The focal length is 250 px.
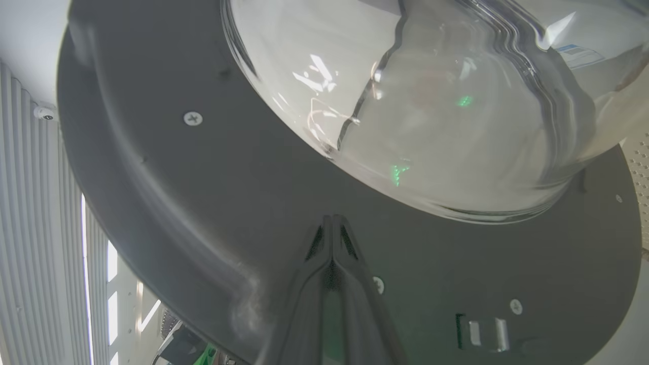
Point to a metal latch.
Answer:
[482,332]

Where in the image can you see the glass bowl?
(430, 111)

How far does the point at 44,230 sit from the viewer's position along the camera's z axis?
2.071 meters
